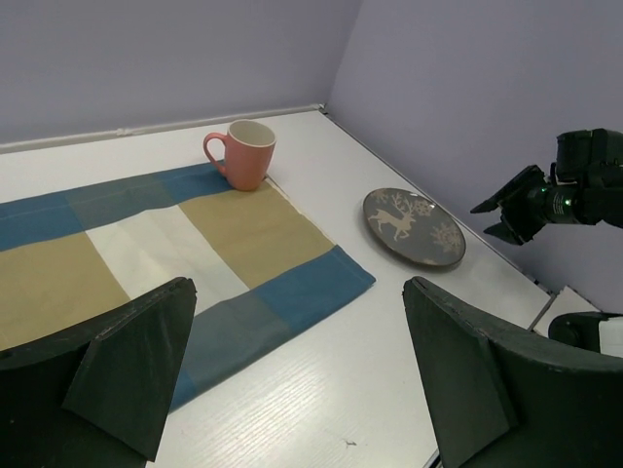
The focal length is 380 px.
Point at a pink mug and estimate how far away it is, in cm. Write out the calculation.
Position in the image: (249, 140)
Endpoints: (220, 172), (269, 128)
Size in pixels = √((269 - 220)² + (172 - 128)²) = 66 px
Real size ≈ 11.5 cm
Distance from the camera = focal length · real size / size in pixels = 380 · 11.5 / 66 = 66.2 cm
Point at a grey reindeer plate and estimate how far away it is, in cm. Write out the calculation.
Position in the image: (414, 226)
Endpoints: (365, 198), (463, 256)
Size in pixels = √((463 - 365)² + (256 - 198)²) = 114 px
Real size ≈ 21.3 cm
Distance from the camera = focal length · real size / size in pixels = 380 · 21.3 / 114 = 71.0 cm
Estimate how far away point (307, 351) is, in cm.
49.0
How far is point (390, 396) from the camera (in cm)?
48.0
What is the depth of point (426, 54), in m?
0.82
